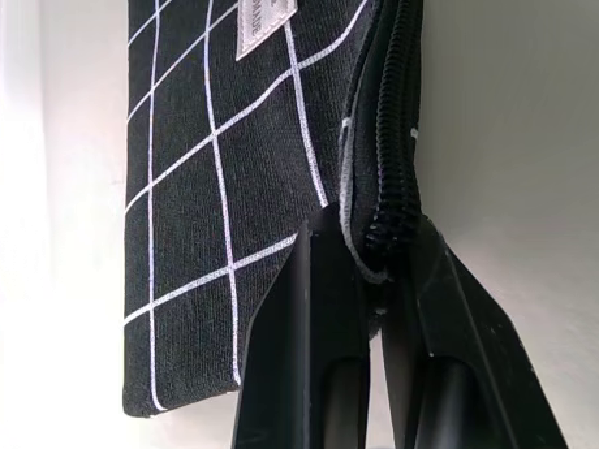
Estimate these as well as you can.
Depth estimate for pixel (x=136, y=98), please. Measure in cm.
20.2 cm.
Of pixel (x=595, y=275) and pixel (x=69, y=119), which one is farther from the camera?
Pixel (x=69, y=119).
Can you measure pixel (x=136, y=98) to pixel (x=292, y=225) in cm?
10.8 cm.
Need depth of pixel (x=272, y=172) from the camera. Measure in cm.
13.7 cm.
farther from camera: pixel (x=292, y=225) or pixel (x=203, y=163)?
Pixel (x=203, y=163).
